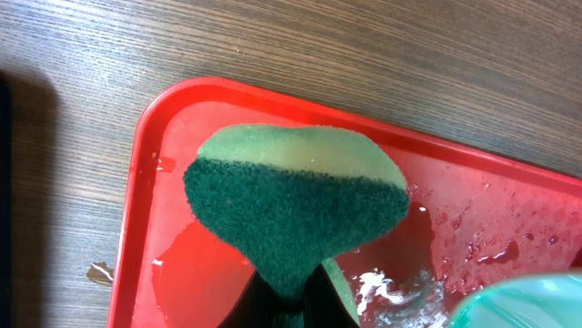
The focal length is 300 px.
Query: What is the Euclidean distance between the point at (218, 261) and the green sponge at (296, 210)?
Result: 18.2 cm
Query: Which is the more distant of the green sponge at (296, 210) and the point at (468, 90)?
Result: the point at (468, 90)
Query: Distance of the point at (247, 119) relative to the point at (110, 168)?
Result: 10.0 cm
Query: Nearer to camera: the point at (332, 42), or the point at (258, 254)?
Result: the point at (258, 254)
Query: Estimate how far from the lens the point at (247, 119) is.
Result: 20.2 cm
